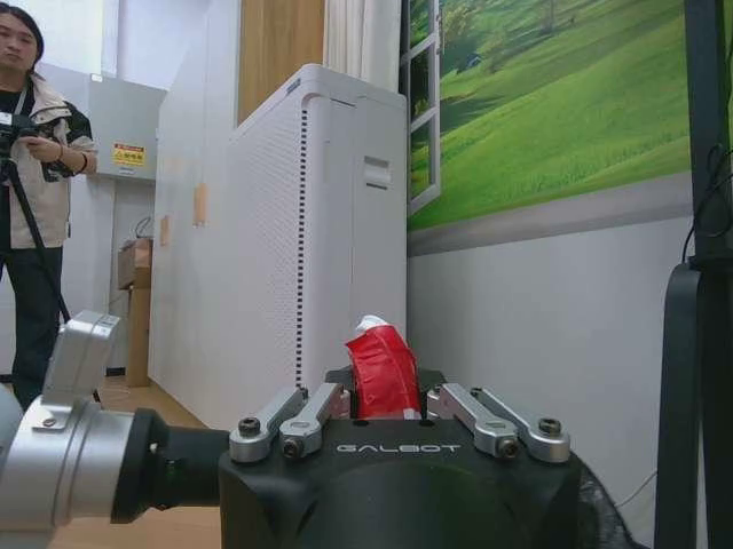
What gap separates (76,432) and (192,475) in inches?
2.81

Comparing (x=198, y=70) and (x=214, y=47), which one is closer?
(x=214, y=47)

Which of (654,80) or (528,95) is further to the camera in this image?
(528,95)

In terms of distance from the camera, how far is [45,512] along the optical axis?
241 millimetres

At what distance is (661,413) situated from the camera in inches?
22.96

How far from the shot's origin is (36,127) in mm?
1730

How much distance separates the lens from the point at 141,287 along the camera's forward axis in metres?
2.715

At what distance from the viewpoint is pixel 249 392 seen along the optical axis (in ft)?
3.806

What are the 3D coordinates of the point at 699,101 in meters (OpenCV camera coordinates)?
(0.522, -0.274, 0.685)

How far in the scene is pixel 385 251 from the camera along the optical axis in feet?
3.493

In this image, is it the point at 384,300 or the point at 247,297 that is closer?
the point at 384,300

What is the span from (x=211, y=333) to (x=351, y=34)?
3.796ft

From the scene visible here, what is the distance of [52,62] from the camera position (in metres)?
2.871

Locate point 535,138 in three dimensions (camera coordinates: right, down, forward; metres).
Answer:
(0.427, -0.342, 1.091)

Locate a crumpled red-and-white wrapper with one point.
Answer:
[378,368]

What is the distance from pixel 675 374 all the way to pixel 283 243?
2.510 ft

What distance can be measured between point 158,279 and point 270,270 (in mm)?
1707

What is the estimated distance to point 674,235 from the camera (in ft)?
2.721
